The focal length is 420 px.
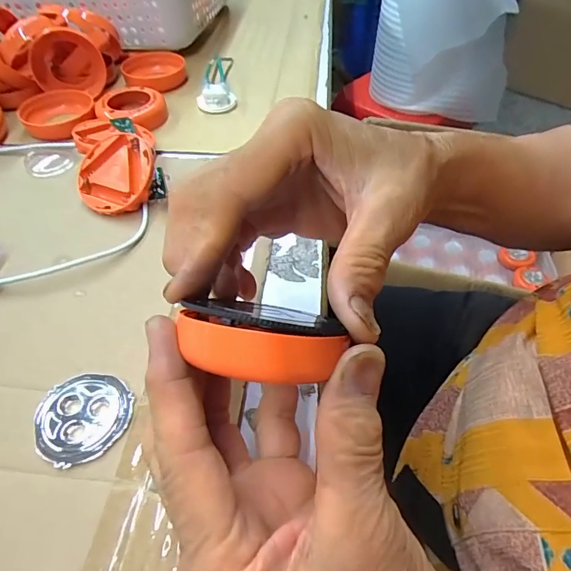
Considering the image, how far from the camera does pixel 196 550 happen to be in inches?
5.15

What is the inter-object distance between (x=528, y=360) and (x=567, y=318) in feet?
0.105

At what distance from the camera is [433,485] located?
294 millimetres

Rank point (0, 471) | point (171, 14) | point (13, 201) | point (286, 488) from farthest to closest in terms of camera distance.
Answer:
point (171, 14) → point (13, 201) → point (0, 471) → point (286, 488)

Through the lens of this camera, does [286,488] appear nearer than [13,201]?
Yes

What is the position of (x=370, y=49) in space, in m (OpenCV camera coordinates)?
(0.309, -0.859, 1.542)

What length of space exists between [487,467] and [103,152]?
342mm

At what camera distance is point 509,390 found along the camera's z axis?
0.793 feet

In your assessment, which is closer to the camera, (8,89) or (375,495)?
(375,495)

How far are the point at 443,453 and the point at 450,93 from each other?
2.758ft

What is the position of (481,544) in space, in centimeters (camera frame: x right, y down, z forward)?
(10.2, 13.5, 22.0)

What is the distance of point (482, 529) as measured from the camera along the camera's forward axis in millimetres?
220

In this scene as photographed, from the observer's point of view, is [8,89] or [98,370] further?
[8,89]

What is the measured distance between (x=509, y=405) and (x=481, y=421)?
19 mm

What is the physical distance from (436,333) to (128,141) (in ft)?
1.050

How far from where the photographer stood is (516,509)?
8.25 inches

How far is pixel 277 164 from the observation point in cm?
17.0

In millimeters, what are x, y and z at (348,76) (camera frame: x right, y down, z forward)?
(229, -760, 1539)

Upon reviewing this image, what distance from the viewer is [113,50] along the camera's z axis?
1.575ft

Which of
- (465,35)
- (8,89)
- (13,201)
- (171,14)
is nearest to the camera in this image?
(13,201)

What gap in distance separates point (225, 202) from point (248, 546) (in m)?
0.119

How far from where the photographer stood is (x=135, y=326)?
0.854 feet

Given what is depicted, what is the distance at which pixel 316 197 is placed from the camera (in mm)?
217
